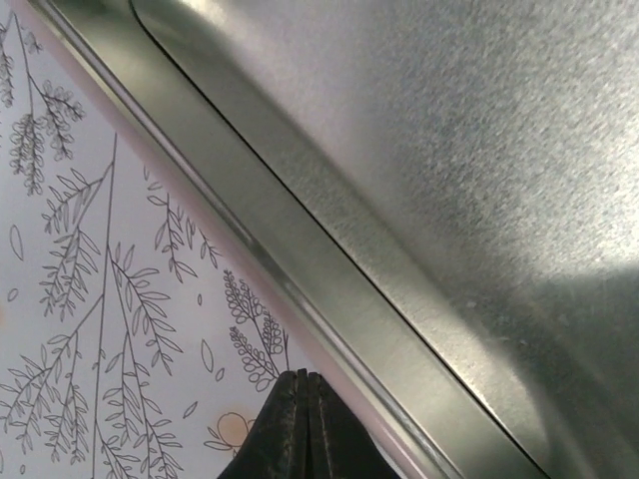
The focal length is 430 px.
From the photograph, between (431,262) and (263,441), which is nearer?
(263,441)

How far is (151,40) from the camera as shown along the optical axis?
11.5cm

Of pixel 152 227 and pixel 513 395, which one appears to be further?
pixel 152 227

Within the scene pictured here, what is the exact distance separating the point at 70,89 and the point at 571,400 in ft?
0.510

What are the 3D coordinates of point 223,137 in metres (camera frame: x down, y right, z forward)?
(-0.027, -0.026, 0.114)

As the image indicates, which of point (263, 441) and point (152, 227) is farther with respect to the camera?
point (152, 227)

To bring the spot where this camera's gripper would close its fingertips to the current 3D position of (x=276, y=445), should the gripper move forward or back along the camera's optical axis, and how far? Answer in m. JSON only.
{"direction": "back", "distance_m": 0.034}

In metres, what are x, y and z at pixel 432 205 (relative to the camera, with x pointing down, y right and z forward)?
(-0.008, 0.026, 0.100)

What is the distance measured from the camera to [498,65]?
9.3 centimetres

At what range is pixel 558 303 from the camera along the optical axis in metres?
0.096

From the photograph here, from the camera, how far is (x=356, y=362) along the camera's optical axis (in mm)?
102

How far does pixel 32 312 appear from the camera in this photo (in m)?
0.137

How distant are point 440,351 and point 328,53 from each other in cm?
7.6

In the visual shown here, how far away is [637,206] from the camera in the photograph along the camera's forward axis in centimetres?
8.9

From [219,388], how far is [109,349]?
0.039 meters

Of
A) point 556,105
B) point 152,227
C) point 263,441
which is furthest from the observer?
point 152,227

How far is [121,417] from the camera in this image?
131mm

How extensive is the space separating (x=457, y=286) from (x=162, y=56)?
0.318 feet

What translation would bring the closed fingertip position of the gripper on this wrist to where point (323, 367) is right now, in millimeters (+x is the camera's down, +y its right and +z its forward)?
(-3, 4, 9)

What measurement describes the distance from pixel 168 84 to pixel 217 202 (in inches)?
1.40

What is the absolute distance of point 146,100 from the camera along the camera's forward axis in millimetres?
112

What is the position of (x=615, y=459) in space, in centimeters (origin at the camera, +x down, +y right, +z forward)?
(4.8, 6.4, 9.6)

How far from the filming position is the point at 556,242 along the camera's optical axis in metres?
0.094

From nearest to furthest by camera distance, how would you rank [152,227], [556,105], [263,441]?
1. [263,441]
2. [556,105]
3. [152,227]

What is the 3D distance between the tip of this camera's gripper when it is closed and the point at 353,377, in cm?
1.2

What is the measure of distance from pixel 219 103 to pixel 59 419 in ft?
0.380

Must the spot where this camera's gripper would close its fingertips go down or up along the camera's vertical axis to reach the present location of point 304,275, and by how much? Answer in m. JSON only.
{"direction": "up", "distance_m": 0.025}
